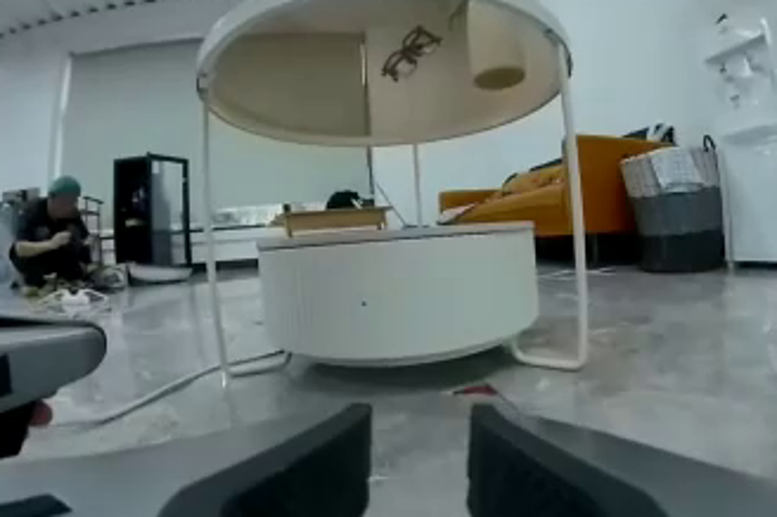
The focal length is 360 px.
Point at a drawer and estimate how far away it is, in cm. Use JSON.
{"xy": [396, 292], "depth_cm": 38.7}
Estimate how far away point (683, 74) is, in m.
1.387
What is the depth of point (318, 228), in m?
2.789
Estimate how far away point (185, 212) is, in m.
2.840
